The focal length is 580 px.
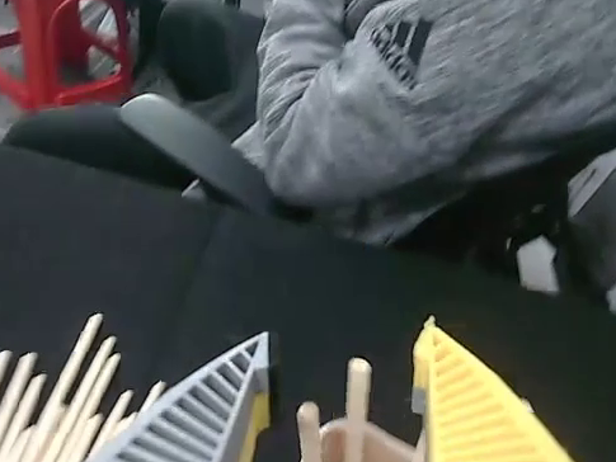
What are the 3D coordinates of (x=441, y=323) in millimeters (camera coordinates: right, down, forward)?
(101, 70, 435)

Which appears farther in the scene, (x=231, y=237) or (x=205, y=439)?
(x=231, y=237)

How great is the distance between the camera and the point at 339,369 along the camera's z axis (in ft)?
1.27

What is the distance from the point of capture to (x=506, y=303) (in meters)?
0.47

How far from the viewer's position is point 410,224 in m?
0.50

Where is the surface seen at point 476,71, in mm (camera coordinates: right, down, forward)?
(115, -108, 395)

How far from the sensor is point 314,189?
47.7 cm

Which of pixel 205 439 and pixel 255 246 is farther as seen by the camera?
pixel 255 246

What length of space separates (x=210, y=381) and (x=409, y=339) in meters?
0.32

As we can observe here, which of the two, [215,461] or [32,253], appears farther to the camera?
[32,253]

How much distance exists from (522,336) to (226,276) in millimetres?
232

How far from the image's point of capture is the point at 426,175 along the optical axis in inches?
17.80

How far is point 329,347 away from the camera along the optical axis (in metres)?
0.40

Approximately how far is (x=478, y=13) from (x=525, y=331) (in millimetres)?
238

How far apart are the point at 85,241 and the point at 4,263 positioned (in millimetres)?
53

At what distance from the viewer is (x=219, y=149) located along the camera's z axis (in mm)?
534

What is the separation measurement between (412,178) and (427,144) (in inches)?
1.38

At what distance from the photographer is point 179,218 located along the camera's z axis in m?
0.45

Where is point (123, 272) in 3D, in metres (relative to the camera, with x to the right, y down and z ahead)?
(-0.127, 0.029, 0.399)

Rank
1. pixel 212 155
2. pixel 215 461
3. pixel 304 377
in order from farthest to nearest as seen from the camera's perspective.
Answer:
pixel 212 155
pixel 304 377
pixel 215 461

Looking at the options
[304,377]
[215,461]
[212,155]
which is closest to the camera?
[215,461]

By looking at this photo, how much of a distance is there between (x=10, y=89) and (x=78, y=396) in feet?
4.30

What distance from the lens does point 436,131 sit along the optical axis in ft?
1.38
